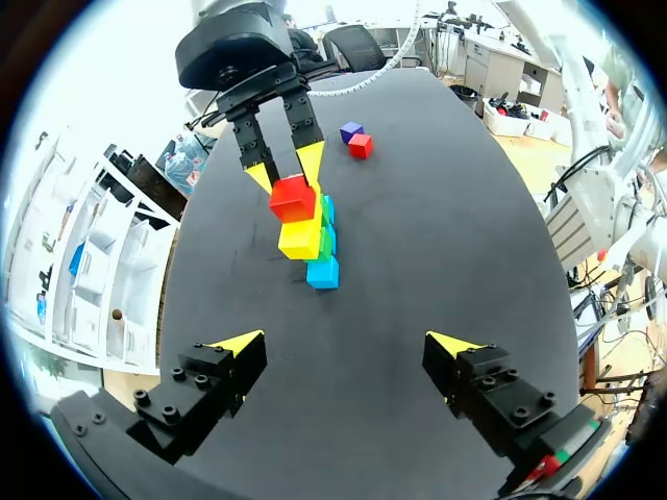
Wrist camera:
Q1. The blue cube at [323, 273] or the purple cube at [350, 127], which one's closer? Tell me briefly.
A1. The blue cube.

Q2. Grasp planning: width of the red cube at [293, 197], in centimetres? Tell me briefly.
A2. About 4.0 centimetres.

